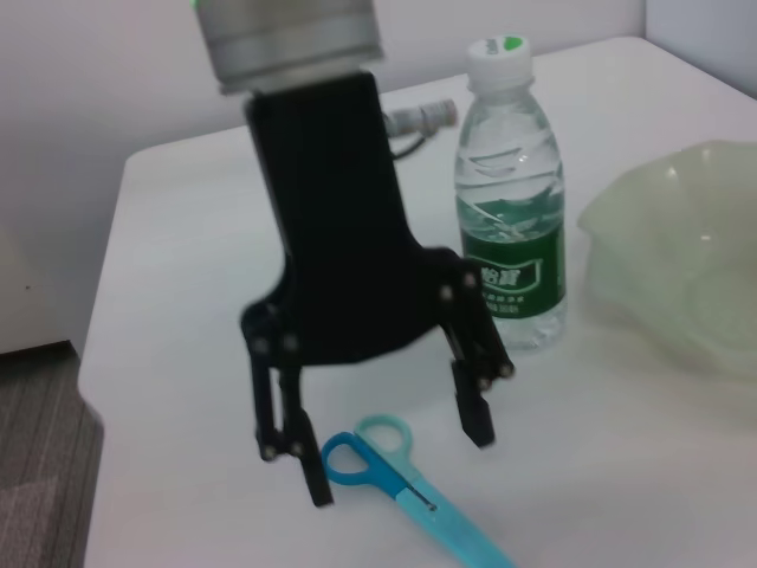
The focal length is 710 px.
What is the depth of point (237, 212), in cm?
64.1
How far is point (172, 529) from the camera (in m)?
0.368
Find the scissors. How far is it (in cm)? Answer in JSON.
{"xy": [390, 472], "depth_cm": 36.7}
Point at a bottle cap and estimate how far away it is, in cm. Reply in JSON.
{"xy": [500, 65], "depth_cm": 34.4}
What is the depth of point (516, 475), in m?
0.362
